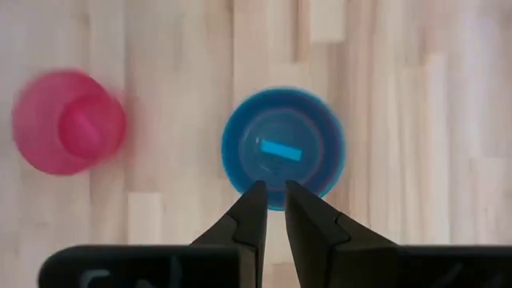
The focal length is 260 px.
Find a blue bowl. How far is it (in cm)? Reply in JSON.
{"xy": [282, 148], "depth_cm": 29.4}
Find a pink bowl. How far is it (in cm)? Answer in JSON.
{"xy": [68, 122], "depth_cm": 32.5}
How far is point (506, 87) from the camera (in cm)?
30.8
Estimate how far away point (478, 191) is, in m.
0.31
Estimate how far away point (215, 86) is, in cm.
32.2
